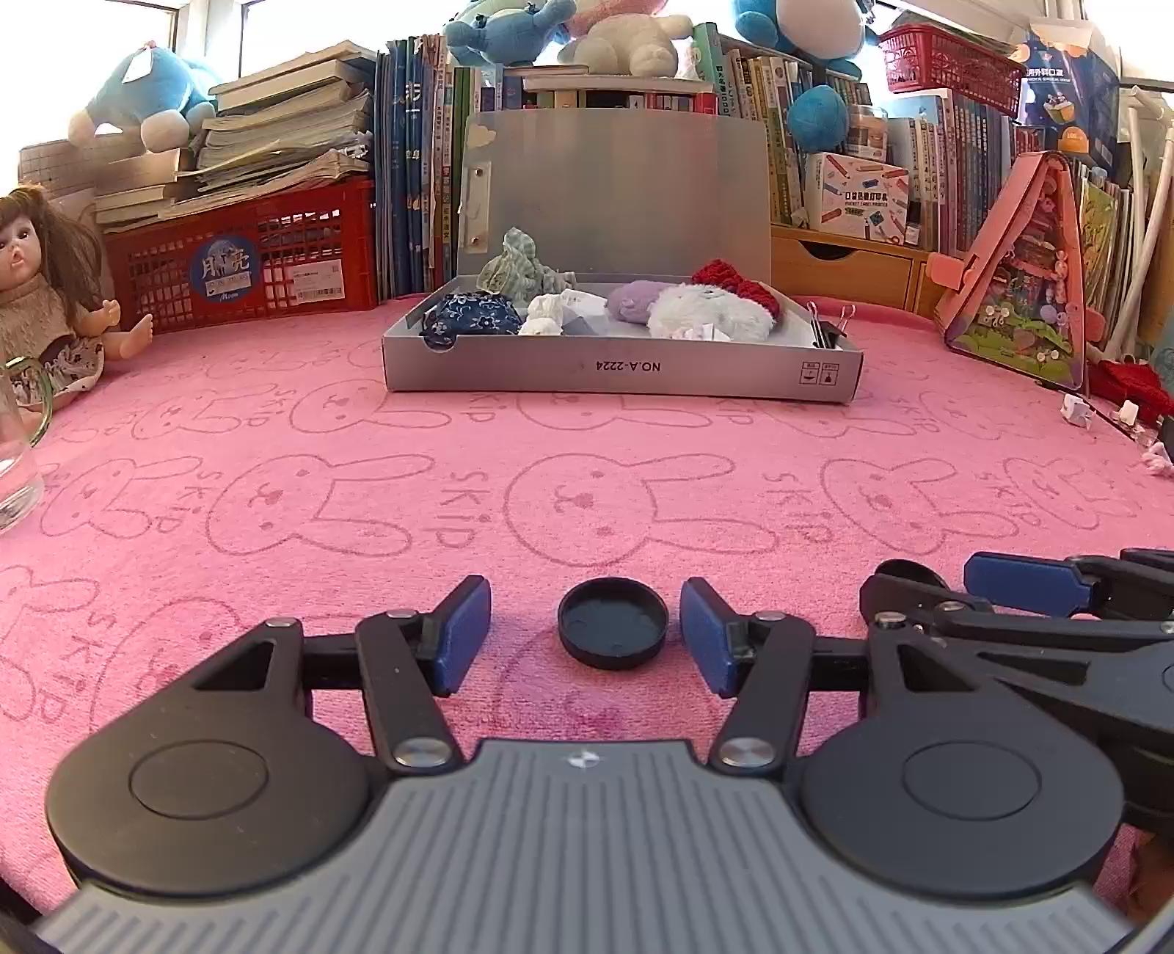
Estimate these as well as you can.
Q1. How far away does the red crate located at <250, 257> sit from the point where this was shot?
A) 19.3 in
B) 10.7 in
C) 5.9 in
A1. A)

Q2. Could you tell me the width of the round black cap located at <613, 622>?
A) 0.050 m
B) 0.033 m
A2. B)

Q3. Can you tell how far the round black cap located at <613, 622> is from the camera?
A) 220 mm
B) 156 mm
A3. B)

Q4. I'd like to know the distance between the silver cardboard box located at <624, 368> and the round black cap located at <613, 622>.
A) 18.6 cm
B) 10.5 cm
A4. A)

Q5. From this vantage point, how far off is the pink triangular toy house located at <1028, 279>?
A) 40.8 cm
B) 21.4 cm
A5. A)

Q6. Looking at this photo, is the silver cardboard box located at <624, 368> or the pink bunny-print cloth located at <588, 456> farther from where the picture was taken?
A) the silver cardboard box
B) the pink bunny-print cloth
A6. A)

